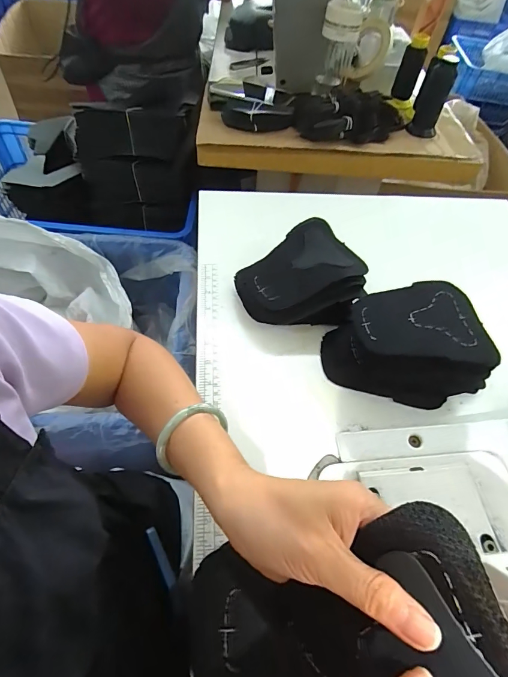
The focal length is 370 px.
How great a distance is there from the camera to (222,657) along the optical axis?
23.1cm

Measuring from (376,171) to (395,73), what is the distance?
23.8 centimetres

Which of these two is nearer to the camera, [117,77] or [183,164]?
[183,164]

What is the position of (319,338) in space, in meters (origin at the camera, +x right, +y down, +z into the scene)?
(0.080, 0.000, 0.443)

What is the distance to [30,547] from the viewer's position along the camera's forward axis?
0.664 ft

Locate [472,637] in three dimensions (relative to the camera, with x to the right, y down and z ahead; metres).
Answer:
(0.093, 0.127, 0.160)

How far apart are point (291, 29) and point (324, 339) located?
2.232ft

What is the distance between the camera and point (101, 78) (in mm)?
957

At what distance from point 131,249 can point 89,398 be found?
49.7cm

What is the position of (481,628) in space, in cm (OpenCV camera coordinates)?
(9.6, 12.3, 15.9)

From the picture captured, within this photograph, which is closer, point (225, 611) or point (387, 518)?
point (387, 518)

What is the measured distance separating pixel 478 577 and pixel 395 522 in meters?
0.037

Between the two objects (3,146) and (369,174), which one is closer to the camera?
(369,174)

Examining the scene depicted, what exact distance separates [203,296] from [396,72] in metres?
0.669

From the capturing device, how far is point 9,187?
796 millimetres

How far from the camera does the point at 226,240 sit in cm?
62.9

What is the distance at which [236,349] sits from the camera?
42.5 centimetres

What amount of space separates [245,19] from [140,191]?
529 mm

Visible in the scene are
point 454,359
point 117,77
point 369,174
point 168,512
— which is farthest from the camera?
point 117,77

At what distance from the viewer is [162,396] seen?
0.999ft

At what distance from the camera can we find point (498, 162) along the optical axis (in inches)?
42.10

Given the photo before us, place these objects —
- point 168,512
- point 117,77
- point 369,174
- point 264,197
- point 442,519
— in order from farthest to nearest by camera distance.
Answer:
point 117,77, point 369,174, point 264,197, point 168,512, point 442,519

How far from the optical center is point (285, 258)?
43.3 centimetres
